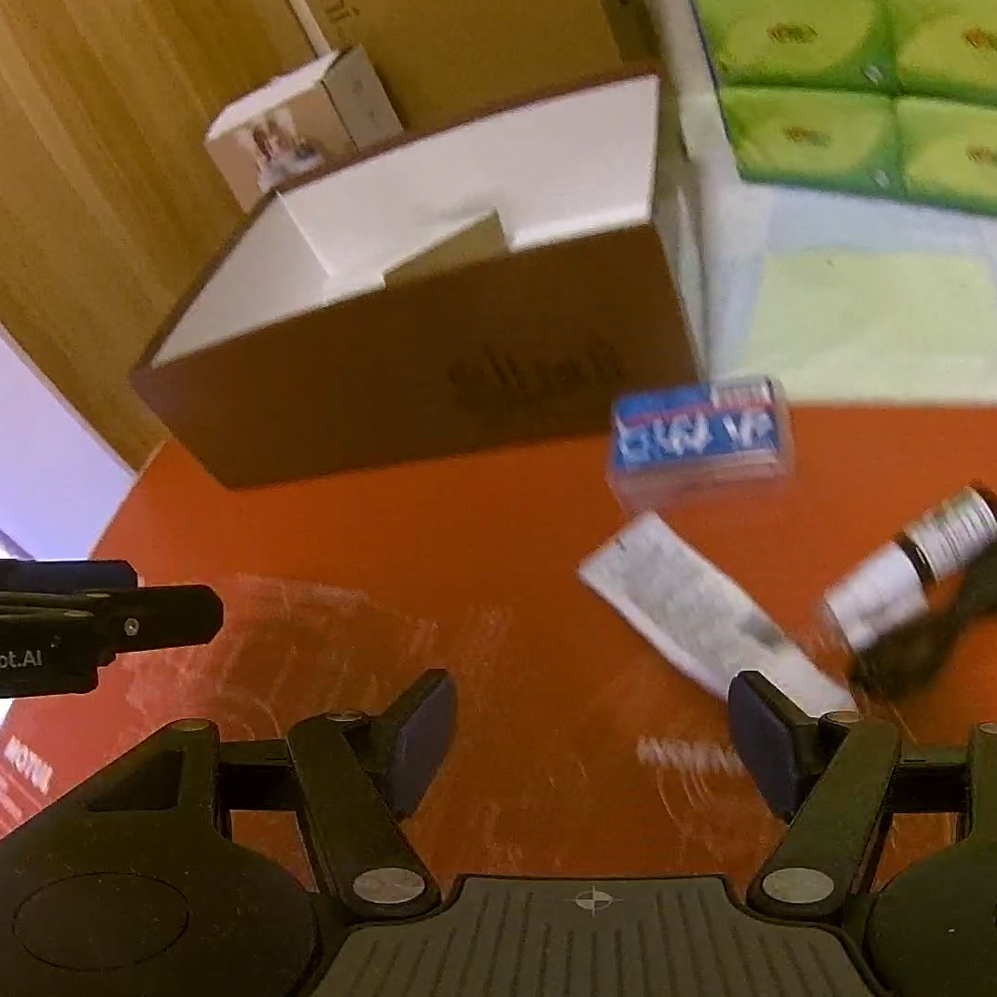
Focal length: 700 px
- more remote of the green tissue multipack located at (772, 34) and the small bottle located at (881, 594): green tissue multipack
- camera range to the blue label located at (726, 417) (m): 0.309
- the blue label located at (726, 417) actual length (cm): 7.7
